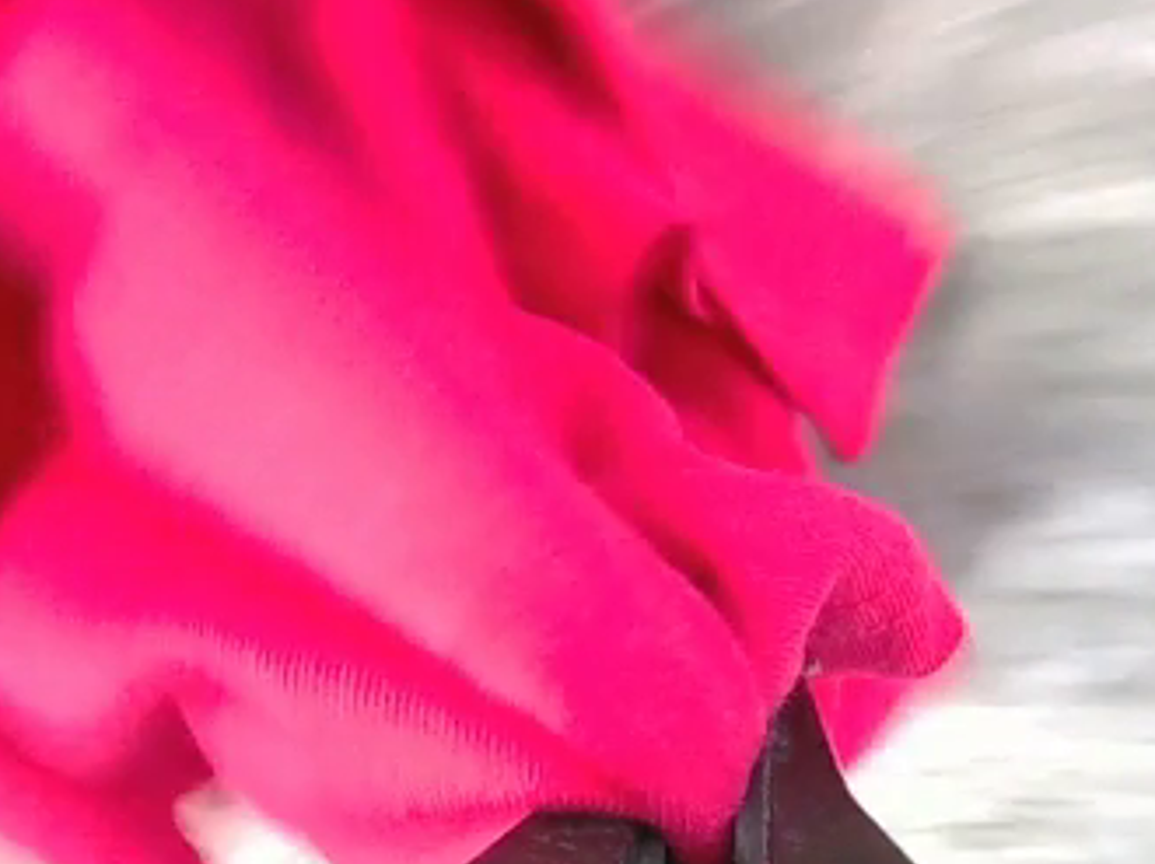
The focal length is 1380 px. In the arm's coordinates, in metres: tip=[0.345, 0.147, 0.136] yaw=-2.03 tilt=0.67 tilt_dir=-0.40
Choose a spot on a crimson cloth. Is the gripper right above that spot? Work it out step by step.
Crimson cloth: pixel (222, 337)
Going straight down, the gripper lands at: (785, 497)
Gap right in the image ≈ -0.045 m
Gap up in the image ≈ 0.040 m
Image right, in the arm's axes = (cos(yaw), sin(yaw)) = (cos(-2.03), sin(-2.03)) = (-0.443, -0.896)
Image up, in the arm's axes = (-sin(yaw), cos(yaw)) = (0.896, -0.443)
Move = gap right × image right + gap up × image up = -0.045 × (-0.443, -0.896) + 0.040 × (0.896, -0.443) = (0.056, 0.023) m
Goal = tip + move = (0.345, 0.147) + (0.056, 0.023) = (0.401, 0.170) m
Length of the move = √(0.056² + 0.023²) = 0.061 m
Lined up (within 0.02 m)? 0.061 ≥ 0.02, so no
